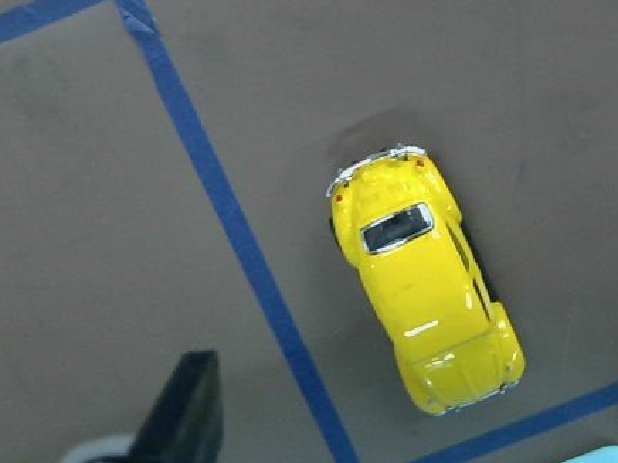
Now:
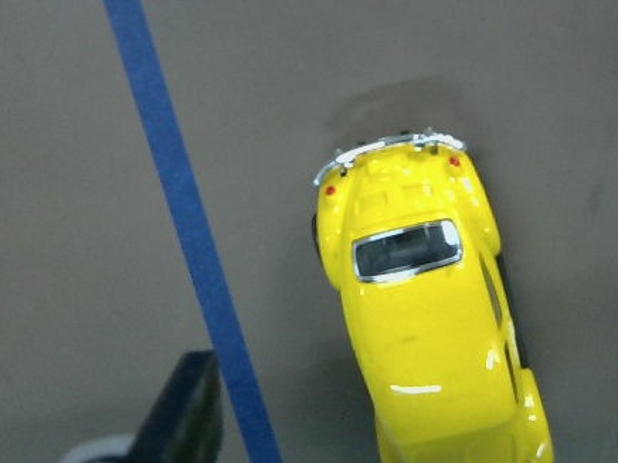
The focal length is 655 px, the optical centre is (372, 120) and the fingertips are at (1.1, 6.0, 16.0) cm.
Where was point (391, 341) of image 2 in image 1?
[396, 290]
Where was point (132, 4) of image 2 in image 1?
[180, 93]
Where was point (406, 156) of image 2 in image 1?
[386, 165]
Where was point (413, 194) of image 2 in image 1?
[396, 190]
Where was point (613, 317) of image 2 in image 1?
[550, 254]
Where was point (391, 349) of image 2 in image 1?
[397, 294]
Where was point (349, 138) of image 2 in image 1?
[346, 159]
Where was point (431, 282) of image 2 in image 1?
[416, 246]
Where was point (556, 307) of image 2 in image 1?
[509, 254]
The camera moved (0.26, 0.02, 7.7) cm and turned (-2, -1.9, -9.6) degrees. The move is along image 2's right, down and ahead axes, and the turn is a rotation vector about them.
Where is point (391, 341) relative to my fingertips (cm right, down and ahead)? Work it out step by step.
In image 1: (396, 290)
Lens distortion: small
Corrected for the turn = (396, 290) rotated by (2, 1.9, 9.6) degrees = (391, 269)
Disparity in y = 269 - 341 = -72 px
Pixels from centre = 269 - 120 = 149 px
Depth = (focal length × move down - pixels from centre × move ahead) / disparity = (655 × 0.02 - 149 × 7.7) / (-72) = (13.1 - 1147.3) / (-72) = -1134.2 / (-72) = 15.8 cm
Right of the camera = (x - centre x) × depth / focal length = (391 - 372) × 15.8 / 655 = 0.5 cm
Down from the camera = (y - centre y) × depth / focal length = (341 - 120) × 15.8 / 655 = 5.3 cm
Offset = (right, down, depth) - fingertips = (0.5, 5.3, 15.8) - (1.1, 6.0, 16.0) = (-0.6, -0.7, -0.2) cm
Would the fingertips close on that exact spot? yes
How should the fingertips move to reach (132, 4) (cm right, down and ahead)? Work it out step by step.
In image 1: (180, 93)
Lens distortion: small
Corrected for the turn = (180, 93) rotated by (2, 1.9, 9.6) degrees = (212, 41)
Disparity in x = 212 - 132 = 80 px
Pixels from centre = 212 - 372 = -160 px
Depth = (focal length × move right - pixels from centre × move ahead) / disparity = (655 × 0.26 - (-160) × 7.7) / 80 = (170.3 - (-1232)) / 80 = 1402.3 / 80 = 17.5 cm
Right of the camera = (x - centre x) × depth / focal length = (132 - 372) × 17.5 / 655 = -6.4 cm
Down from the camera = (y - centre y) × depth / focal length = (4 - 120) × 17.5 / 655 = -3.1 cm
Offset = (right, down, depth) - fingertips = (-6.4, -3.1, 17.5) - (1.1, 6.0, 16.0) = (-7.5, -9.1, 1.5) cm
Would the fingertips close on that exact spot? no
